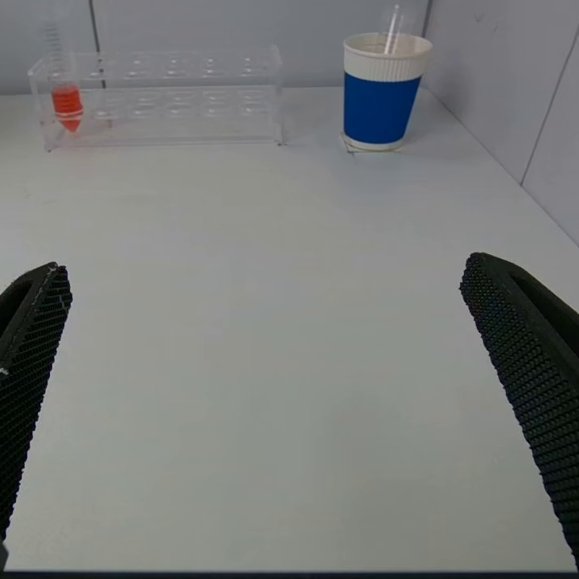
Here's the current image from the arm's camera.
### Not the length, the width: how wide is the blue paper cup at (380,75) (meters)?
0.06m

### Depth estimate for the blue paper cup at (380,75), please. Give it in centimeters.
The camera is 45cm from the blue paper cup at (380,75).

